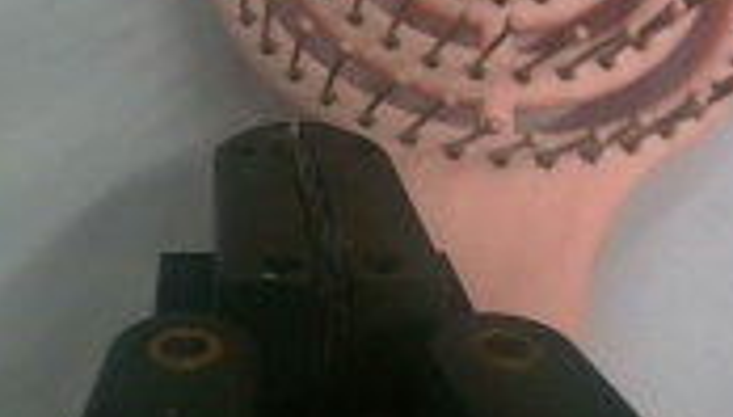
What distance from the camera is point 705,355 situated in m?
0.12

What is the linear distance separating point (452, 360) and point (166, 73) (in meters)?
0.06

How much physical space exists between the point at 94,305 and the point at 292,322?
0.05m

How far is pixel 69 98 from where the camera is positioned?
0.386ft

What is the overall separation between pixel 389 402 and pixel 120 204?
53 millimetres

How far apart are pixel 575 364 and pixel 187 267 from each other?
3.5 cm

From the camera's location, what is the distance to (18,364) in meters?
0.11

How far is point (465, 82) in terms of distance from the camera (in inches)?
4.07

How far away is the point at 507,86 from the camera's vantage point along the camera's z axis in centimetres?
10.4

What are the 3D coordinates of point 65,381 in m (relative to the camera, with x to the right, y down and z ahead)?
(-0.039, 0.022, 0.114)

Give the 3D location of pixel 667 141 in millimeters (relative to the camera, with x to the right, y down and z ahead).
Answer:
(38, -9, 125)

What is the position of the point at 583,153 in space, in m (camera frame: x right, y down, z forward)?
(0.023, -0.006, 0.108)

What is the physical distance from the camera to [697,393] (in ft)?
0.40

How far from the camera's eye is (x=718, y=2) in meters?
0.13

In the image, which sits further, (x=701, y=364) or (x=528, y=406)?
(x=701, y=364)

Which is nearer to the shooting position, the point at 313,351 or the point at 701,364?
the point at 313,351

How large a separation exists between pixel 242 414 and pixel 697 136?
8.2cm

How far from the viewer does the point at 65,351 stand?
114 millimetres

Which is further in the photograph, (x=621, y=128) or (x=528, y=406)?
(x=621, y=128)

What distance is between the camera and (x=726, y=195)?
0.13m
